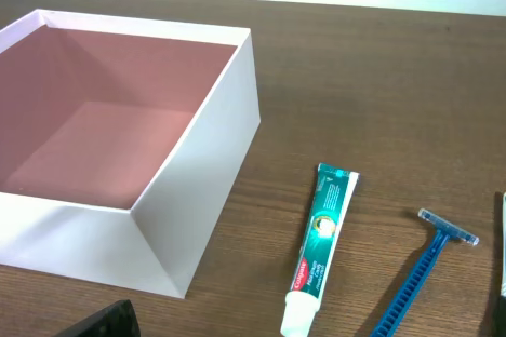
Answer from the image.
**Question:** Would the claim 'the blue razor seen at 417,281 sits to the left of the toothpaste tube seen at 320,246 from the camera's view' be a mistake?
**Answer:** Yes.

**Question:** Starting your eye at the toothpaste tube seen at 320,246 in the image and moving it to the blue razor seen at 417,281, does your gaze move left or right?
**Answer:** Right.

